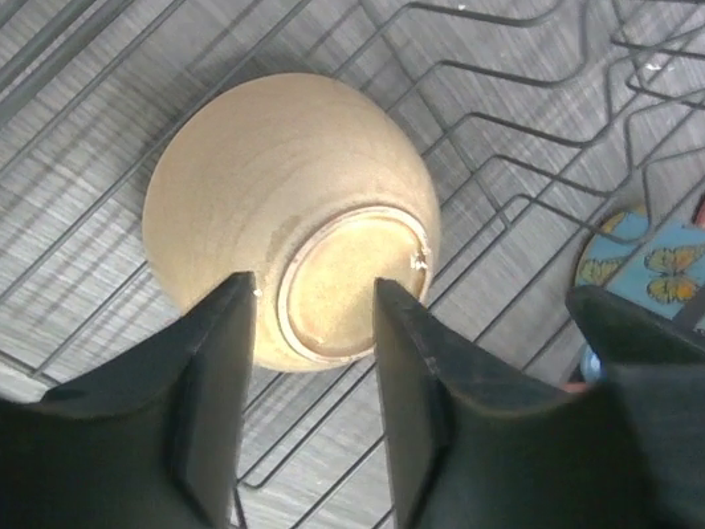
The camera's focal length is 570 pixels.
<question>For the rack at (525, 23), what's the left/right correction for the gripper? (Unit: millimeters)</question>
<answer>Around 104 millimeters right.</answer>
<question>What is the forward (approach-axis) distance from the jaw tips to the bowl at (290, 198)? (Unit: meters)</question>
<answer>I'd say 0.032 meters.</answer>
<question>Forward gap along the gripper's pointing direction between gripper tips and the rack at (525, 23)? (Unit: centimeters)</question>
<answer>It's 16.9 centimeters.</answer>
